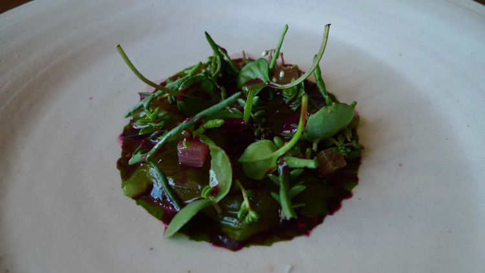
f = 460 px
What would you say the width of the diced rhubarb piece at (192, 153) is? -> 1.1 cm
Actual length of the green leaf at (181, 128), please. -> 5.2 cm
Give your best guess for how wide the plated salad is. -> 9.8 cm
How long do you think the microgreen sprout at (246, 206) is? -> 1.6 cm
